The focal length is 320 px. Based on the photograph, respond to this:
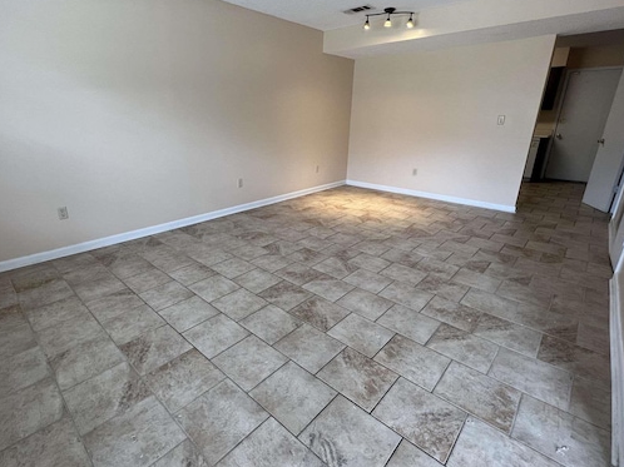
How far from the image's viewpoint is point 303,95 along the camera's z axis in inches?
190

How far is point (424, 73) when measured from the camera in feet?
16.7

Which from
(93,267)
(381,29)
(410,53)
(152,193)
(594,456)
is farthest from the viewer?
(410,53)

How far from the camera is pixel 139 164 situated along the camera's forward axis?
314cm

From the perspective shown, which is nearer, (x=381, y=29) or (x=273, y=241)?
(x=273, y=241)

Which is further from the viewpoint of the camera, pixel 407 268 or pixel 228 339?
pixel 407 268

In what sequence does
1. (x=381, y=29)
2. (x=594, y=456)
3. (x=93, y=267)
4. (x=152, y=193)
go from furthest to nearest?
1. (x=381, y=29)
2. (x=152, y=193)
3. (x=93, y=267)
4. (x=594, y=456)

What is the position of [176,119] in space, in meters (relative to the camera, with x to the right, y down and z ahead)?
(-1.50, -1.25, 3.31)

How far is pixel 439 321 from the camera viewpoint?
2.30 meters

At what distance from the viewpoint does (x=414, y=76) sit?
5.18 meters

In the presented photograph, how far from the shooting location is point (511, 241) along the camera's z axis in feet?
12.5

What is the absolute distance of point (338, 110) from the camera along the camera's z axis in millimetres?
5609

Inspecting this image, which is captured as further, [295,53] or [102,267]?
[295,53]

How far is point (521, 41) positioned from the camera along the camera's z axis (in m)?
4.27

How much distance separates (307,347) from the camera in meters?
1.95

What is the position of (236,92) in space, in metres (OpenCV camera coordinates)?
(-0.96, -1.77, 3.83)

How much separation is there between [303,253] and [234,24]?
2807 mm

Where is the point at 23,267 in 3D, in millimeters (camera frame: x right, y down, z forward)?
(-2553, 297, 2563)

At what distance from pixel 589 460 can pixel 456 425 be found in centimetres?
47

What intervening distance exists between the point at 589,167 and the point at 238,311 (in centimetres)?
779

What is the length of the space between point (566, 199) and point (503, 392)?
5.22 meters

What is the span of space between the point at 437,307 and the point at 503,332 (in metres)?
0.40

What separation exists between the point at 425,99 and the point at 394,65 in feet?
2.54
